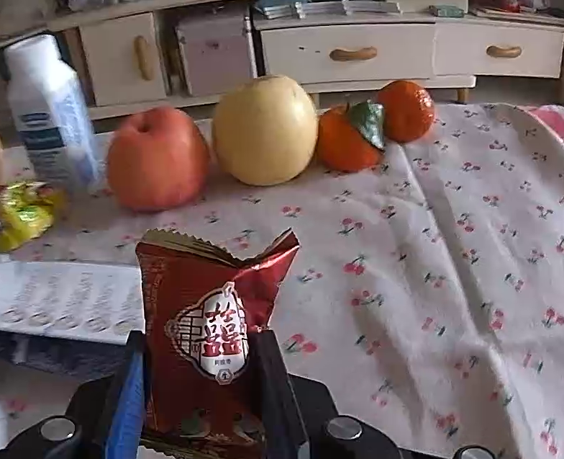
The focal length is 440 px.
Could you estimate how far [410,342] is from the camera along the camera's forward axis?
216 millimetres

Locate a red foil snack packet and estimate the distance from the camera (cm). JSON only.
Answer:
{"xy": [208, 340], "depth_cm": 10.4}

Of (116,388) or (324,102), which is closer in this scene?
(116,388)

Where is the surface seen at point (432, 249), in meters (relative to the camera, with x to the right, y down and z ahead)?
(0.094, 0.012, 0.265)

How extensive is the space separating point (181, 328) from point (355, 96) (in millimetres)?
1344

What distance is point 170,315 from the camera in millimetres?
106

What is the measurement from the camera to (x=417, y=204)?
0.986 ft

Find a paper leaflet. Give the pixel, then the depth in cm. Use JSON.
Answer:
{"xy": [53, 304], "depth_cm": 18.9}

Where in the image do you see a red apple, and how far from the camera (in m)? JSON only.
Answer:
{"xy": [157, 167], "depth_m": 0.283}

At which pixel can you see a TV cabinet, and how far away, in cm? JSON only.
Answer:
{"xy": [348, 45], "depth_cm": 123.4}

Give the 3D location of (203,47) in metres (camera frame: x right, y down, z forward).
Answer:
(-0.213, -0.527, 1.190)

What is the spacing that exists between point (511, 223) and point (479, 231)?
29 millimetres

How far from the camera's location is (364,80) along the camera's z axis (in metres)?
1.303

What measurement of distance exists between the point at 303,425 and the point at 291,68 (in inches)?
50.95

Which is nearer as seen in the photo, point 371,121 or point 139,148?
point 139,148

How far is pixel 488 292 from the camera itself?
0.773 ft

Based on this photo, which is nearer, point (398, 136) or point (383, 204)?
point (383, 204)

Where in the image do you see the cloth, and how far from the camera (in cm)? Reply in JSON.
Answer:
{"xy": [493, 333], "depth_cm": 21.4}

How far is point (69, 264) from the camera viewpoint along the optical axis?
208 millimetres

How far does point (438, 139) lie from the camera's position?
364 mm

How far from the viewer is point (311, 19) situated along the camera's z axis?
1208 millimetres

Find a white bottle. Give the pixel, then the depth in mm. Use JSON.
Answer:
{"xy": [49, 117], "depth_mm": 288}

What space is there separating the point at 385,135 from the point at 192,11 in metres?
1.093
